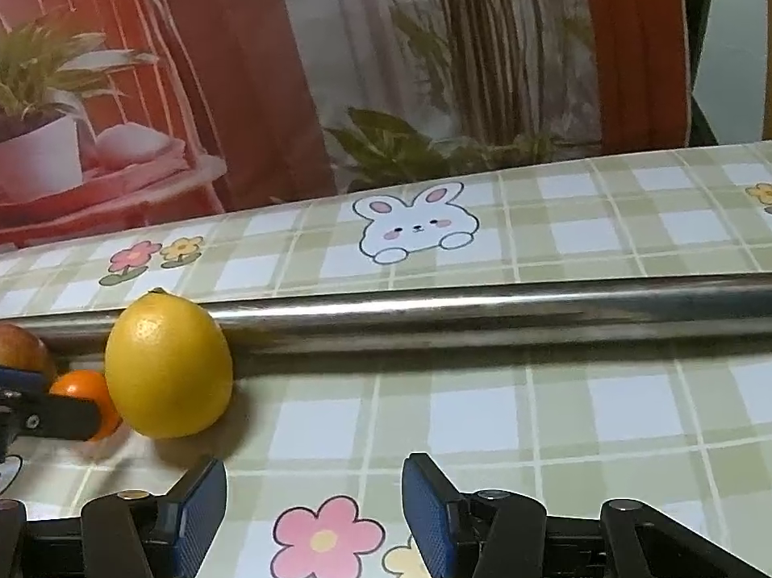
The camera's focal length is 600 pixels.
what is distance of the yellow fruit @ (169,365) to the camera 24.6 cm
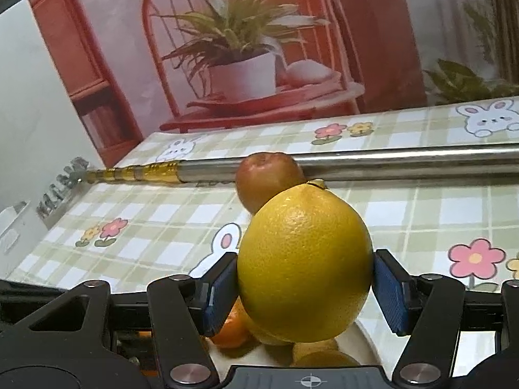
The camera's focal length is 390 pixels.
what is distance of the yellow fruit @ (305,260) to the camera 11.6 cm
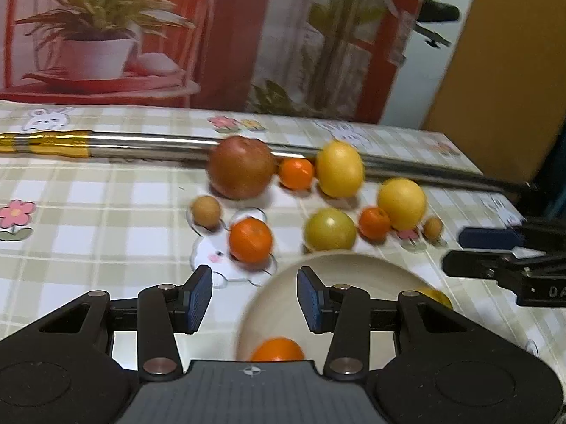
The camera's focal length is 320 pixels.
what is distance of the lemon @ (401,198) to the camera 29.0 cm
